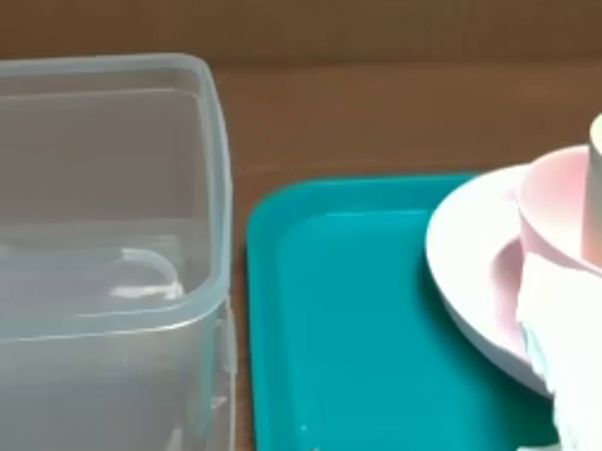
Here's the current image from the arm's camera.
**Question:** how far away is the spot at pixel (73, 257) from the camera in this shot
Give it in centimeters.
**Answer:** 39.2 centimeters

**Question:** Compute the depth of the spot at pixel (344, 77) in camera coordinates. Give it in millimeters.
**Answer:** 584 millimeters

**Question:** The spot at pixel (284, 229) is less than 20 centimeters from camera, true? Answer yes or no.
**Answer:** no

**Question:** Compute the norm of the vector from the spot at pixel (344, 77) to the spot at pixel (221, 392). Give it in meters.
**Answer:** 0.326 meters

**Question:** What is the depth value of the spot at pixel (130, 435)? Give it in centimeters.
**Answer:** 27.3 centimeters

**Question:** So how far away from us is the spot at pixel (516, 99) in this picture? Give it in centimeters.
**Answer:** 55.4 centimeters

